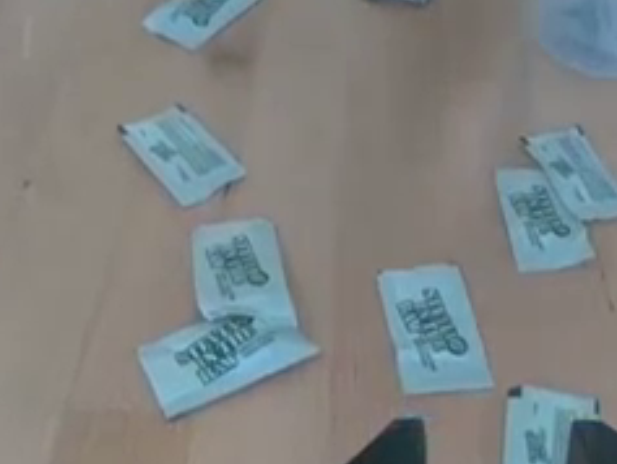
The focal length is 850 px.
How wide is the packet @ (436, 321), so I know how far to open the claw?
1.3in.

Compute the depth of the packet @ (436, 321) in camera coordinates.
13.4in.

